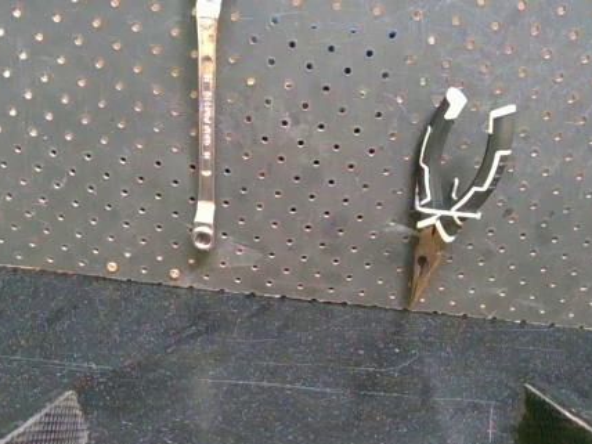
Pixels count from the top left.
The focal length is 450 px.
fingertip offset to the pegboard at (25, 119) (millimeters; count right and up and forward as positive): [-207, +15, +248]
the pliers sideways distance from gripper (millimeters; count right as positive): +97
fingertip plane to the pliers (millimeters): 233
